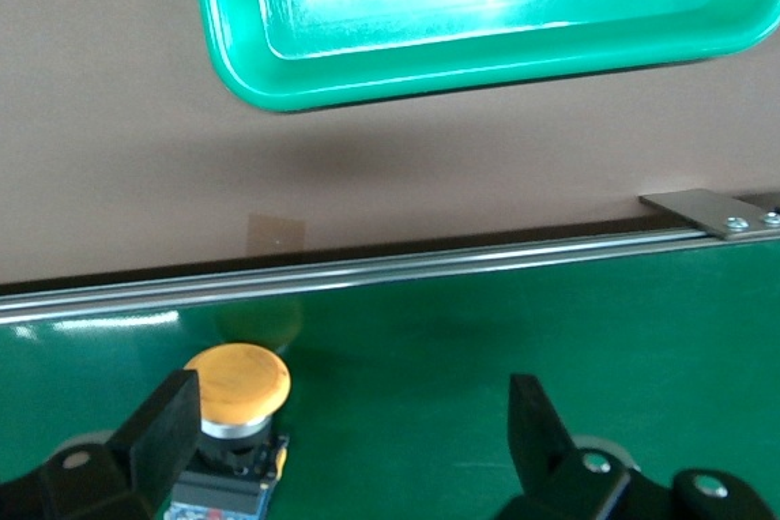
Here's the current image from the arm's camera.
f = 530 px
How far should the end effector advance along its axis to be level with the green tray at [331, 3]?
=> 0.098 m
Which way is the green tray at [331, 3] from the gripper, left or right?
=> left
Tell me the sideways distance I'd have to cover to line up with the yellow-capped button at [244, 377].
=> left: 0.043 m
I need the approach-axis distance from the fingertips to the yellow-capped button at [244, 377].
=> 0.025 m
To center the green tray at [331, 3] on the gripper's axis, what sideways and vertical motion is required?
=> left: 0.018 m, up: 0.139 m
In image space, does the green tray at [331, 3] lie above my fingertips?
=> yes
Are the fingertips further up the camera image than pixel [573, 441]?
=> yes
